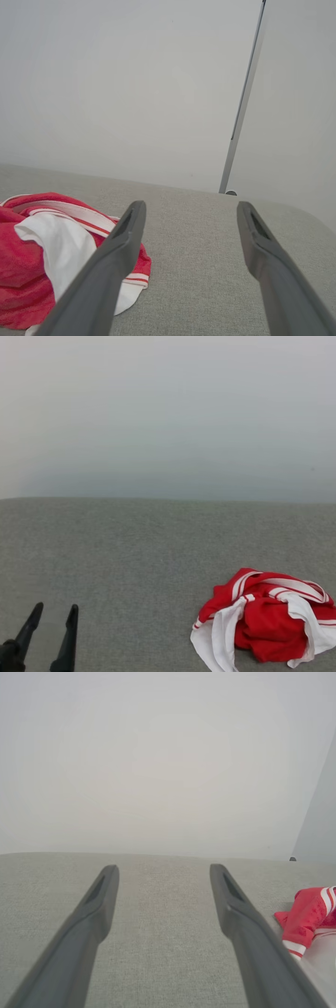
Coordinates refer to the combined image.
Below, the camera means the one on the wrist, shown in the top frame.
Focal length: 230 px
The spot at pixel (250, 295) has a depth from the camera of twenty-six centimetres.
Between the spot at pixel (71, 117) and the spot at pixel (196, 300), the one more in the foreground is the spot at pixel (196, 300).
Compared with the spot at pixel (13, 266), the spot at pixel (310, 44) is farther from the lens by thirty-seven centimetres.
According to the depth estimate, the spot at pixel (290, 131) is sixty-five centimetres from the camera.
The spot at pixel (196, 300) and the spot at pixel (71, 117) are sixty-one centimetres apart.
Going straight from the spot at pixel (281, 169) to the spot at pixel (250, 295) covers fifty-three centimetres.
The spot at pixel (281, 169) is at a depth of seventy centimetres.
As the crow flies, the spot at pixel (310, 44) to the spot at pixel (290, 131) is twenty-three centimetres.
